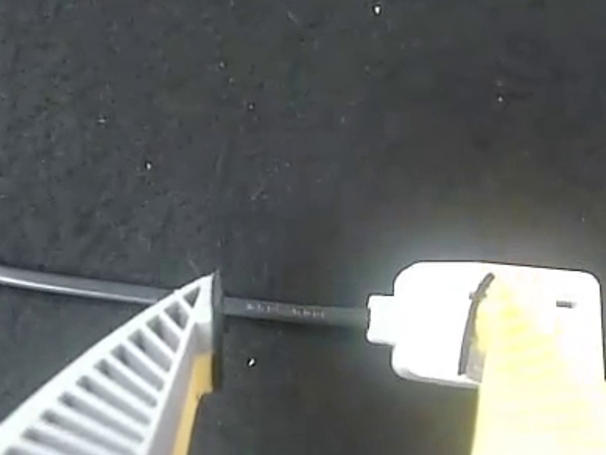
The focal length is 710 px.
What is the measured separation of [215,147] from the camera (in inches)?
7.52

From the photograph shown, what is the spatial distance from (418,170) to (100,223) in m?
0.088

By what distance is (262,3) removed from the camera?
0.206 meters

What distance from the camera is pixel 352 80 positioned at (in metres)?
0.204

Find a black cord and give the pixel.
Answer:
(13, 276)

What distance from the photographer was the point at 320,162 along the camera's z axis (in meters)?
0.195

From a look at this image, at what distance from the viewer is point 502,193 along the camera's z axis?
0.662 ft

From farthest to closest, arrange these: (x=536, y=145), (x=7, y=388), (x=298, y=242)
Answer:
(x=536, y=145), (x=298, y=242), (x=7, y=388)

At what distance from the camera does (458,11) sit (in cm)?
21.6

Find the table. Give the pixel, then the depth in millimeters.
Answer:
[323,22], 207 millimeters

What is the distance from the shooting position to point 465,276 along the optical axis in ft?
0.549

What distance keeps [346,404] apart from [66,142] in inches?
3.89

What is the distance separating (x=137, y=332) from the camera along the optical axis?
109 mm

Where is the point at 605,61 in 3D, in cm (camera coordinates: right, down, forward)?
(9.4, -5.1, 22.0)

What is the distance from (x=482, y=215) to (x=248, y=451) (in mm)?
89

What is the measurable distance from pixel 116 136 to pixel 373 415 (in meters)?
0.098

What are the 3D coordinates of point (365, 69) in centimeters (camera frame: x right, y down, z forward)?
(1.8, -4.6, 20.5)

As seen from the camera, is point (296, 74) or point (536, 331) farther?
point (296, 74)

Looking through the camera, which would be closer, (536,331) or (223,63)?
(536,331)
